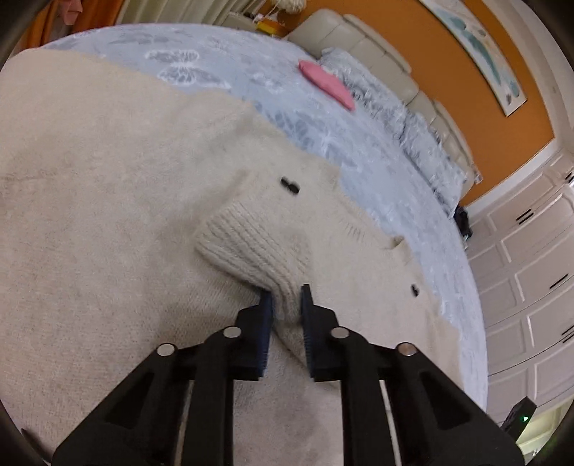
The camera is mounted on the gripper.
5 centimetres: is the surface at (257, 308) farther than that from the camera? yes
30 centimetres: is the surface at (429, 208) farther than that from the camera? yes
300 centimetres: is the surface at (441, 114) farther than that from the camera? no
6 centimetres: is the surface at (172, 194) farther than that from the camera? yes
